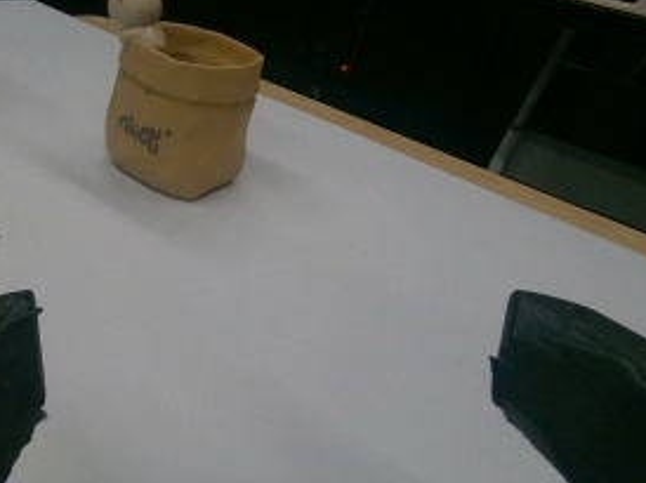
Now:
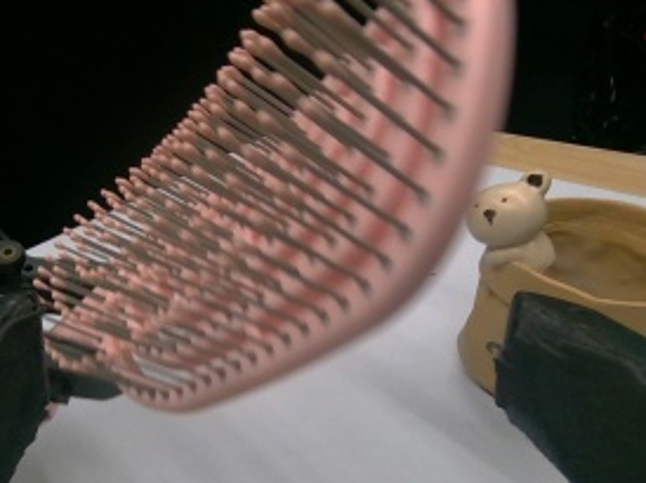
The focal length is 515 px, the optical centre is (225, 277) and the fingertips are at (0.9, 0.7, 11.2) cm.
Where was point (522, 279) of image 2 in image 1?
[141, 53]
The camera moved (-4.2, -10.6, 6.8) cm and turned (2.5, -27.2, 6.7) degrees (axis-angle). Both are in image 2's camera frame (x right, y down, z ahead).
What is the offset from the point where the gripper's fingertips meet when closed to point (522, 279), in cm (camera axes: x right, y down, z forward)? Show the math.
Match in image 1: (141, 53)
Lens distortion: small
With the camera's turn undone = (141, 53) rotated by (-2.5, 27.2, -6.7) degrees = (365, 71)
Disparity in y = 71 − 279 = -208 px
Pixels from centre = 71 − 277 = -206 px
Depth = (focal length × move down − pixels from centre × move ahead) / disparity = (515 × (-10.6) − (-206) × 6.8) / (-208) = (-5459 − (-1400.8)) / (-208) = -4058.2 / (-208) = 19.5 cm
Right of the camera ≈ 11.4 cm
Down from the camera ≈ 0.1 cm
From the fingertips = (right, down, depth) − fingertips = (11.4, 0.1, 19.5) − (0.9, 0.7, 11.2) = (10.5, -0.6, 8.3) cm
Between the fingers? no
